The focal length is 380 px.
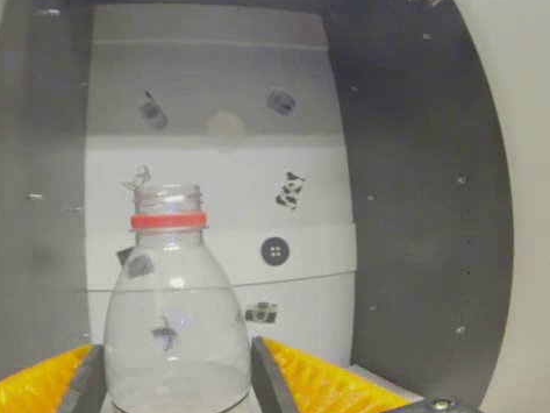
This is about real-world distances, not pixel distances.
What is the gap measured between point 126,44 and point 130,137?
0.150m

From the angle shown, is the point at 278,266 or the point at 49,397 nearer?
the point at 49,397

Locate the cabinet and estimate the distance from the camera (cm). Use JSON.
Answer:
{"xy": [20, 200], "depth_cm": 17.4}

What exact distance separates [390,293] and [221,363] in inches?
13.01

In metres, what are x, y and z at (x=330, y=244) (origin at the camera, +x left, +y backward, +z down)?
(-0.072, -0.468, 0.056)

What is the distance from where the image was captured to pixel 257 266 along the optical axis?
1.433 ft

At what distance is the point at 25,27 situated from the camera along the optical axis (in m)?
0.155

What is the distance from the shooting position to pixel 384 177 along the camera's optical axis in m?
0.419

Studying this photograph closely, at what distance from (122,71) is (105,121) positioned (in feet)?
0.266

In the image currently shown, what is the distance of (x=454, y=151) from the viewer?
1.024ft

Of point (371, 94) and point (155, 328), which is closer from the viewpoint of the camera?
point (155, 328)

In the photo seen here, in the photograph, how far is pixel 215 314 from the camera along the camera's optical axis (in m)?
0.123

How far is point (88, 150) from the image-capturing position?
1.265 feet

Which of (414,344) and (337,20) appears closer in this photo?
(414,344)

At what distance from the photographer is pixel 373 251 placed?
0.442 m

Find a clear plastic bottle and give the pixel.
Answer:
(175, 282)

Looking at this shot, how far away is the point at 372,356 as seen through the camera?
426 millimetres

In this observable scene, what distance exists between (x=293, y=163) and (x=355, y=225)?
122 millimetres

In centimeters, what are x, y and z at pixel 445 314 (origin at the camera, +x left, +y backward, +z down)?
(-16.9, -32.0, 12.0)
